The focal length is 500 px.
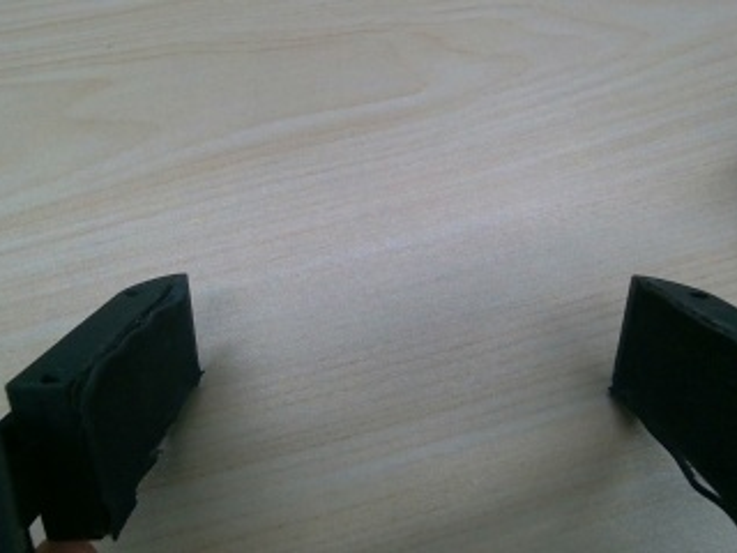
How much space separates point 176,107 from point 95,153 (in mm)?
24

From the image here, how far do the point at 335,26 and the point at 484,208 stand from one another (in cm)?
7.7

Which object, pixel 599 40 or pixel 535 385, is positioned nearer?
pixel 535 385

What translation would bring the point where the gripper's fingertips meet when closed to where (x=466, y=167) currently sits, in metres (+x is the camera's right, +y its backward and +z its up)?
(0.017, -0.012, 0.035)

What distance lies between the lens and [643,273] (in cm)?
11.3

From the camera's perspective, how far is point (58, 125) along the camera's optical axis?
0.436ft

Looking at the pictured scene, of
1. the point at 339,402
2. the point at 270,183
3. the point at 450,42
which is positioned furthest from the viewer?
the point at 450,42

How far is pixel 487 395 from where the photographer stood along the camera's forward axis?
100 millimetres

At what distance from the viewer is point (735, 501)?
67 mm

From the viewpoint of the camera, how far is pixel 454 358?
0.339 ft

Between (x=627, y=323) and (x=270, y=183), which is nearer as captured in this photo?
(x=627, y=323)

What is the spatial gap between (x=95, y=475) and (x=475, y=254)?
85 mm

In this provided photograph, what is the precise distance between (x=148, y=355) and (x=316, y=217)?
0.187 ft

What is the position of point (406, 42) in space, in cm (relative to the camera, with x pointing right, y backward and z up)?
(1.1, -14.8, 6.9)

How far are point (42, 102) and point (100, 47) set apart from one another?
0.082 feet

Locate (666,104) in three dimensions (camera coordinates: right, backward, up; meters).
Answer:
(0.081, -0.137, 0.047)

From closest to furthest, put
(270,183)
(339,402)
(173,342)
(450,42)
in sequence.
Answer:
(173,342)
(339,402)
(270,183)
(450,42)

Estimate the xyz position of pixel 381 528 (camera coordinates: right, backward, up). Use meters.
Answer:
(0.002, -0.089, -0.045)

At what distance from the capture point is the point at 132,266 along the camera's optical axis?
0.113m

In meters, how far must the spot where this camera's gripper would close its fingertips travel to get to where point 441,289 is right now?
0.010

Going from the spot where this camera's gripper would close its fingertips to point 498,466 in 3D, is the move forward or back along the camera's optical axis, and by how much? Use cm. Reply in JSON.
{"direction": "back", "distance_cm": 2.0}

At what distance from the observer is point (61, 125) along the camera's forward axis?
0.133 metres

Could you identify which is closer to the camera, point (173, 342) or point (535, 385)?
point (173, 342)

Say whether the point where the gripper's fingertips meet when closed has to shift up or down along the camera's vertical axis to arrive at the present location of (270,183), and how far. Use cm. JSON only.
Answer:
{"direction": "up", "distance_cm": 3.1}

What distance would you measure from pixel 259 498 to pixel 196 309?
0.042 m

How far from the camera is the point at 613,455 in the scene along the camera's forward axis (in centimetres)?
9.5

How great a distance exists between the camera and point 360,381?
0.101 metres
